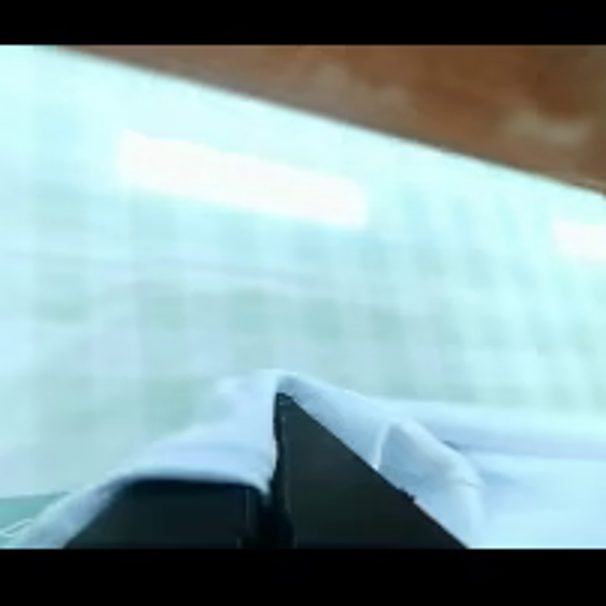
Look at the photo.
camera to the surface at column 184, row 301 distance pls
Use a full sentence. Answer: The distance from the camera to the surface at column 184, row 301 is 54.5cm.
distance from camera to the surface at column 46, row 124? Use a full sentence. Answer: The distance between the lens and the surface at column 46, row 124 is 53.3cm.
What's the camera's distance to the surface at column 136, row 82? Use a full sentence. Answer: The distance between the lens and the surface at column 136, row 82 is 59.8cm.
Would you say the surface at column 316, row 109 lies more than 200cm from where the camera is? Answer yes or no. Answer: no
